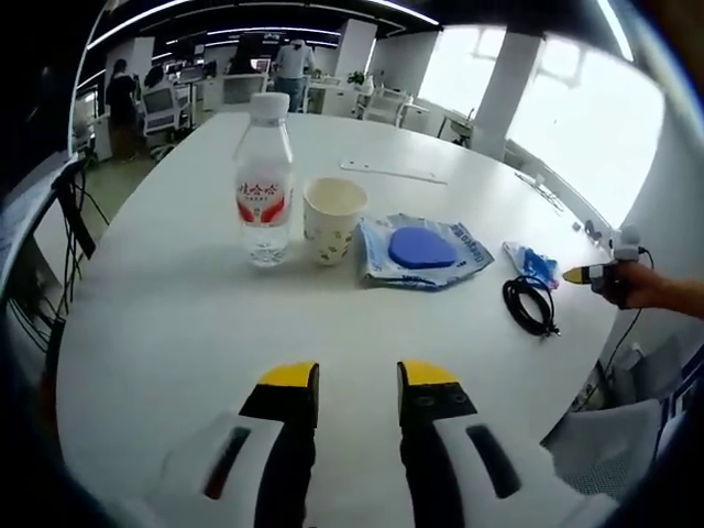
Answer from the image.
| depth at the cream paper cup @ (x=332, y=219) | 20.6 cm |
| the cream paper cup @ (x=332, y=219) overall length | 9.7 cm |
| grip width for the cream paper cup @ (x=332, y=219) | 5.3 cm |
